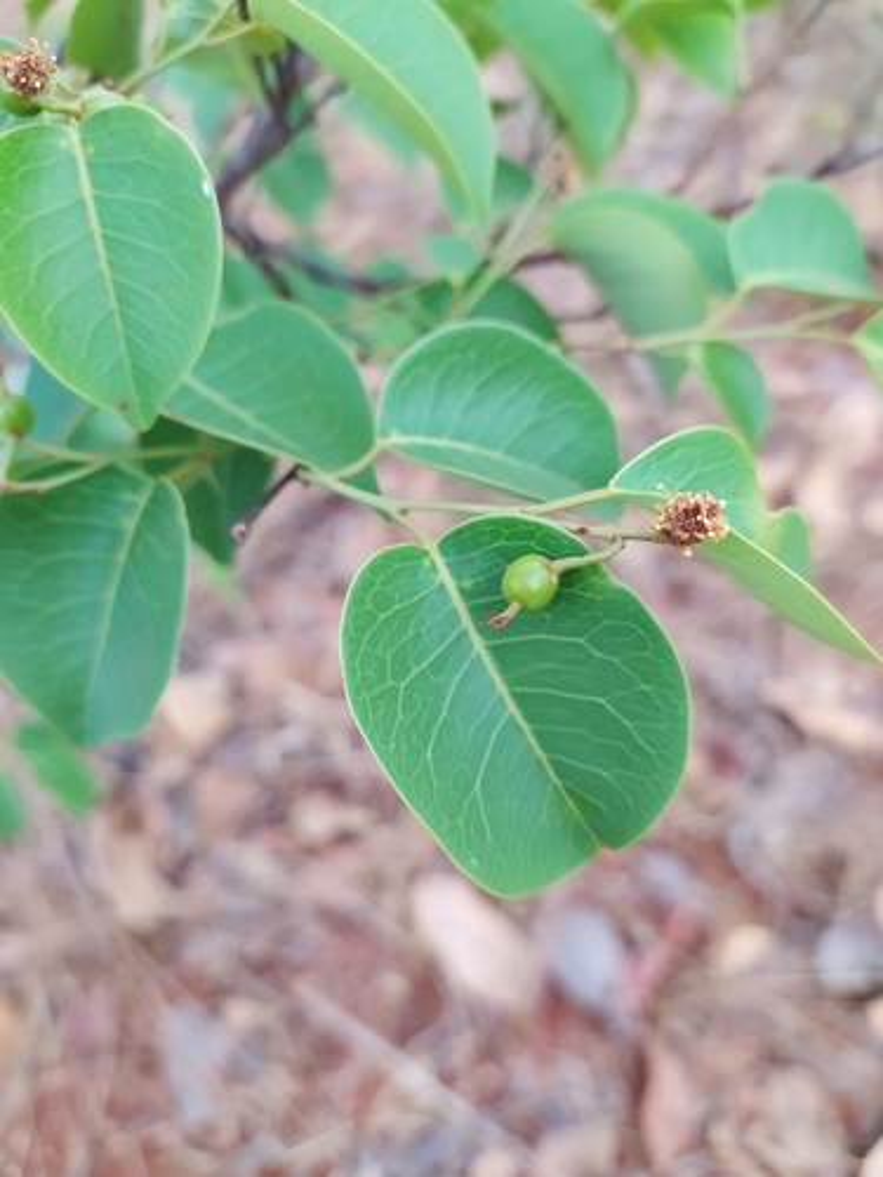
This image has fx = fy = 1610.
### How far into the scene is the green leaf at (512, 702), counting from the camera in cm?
about 21.6 centimetres

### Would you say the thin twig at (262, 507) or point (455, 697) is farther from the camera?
the thin twig at (262, 507)

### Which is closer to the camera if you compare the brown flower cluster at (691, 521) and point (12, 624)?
the brown flower cluster at (691, 521)

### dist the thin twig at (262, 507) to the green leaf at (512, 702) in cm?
about 5.6 centimetres

